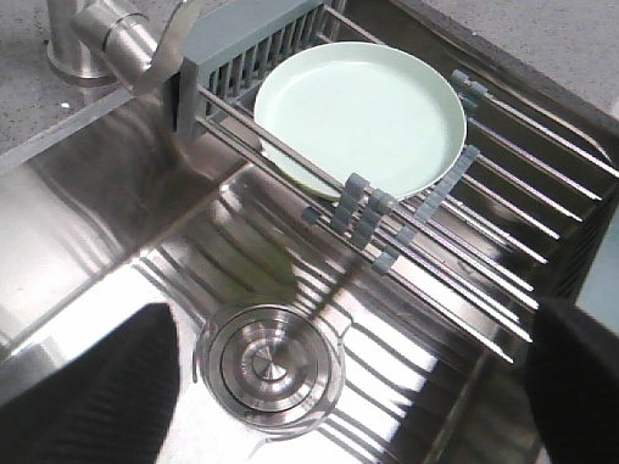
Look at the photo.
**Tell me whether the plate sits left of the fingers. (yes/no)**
No.

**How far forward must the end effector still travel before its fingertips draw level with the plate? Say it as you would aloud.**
Forty-four centimetres.

